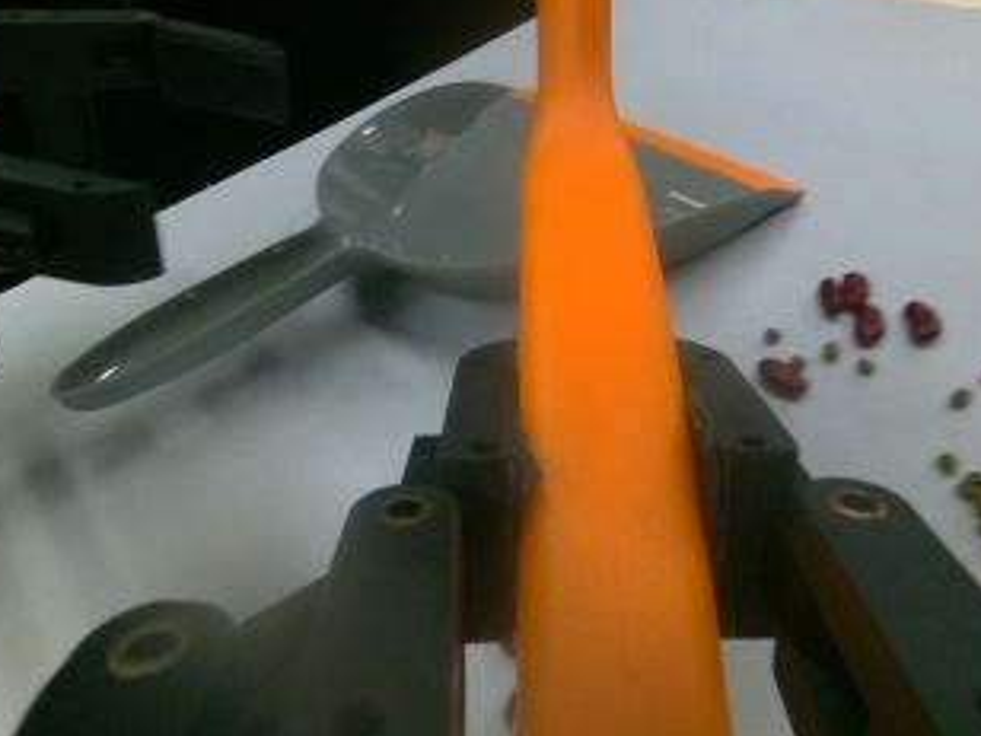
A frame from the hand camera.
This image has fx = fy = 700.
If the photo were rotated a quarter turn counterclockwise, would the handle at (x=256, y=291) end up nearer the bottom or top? bottom
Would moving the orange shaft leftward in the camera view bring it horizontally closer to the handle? yes
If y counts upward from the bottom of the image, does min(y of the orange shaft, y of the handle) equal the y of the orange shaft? yes
